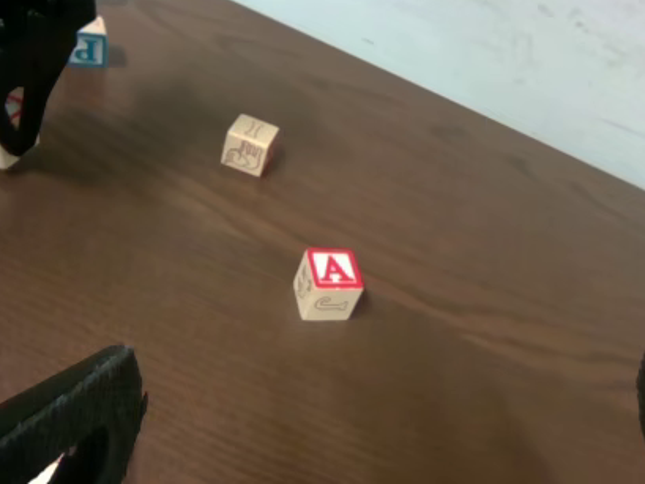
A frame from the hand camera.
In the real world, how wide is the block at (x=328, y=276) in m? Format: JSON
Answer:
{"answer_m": 0.042}
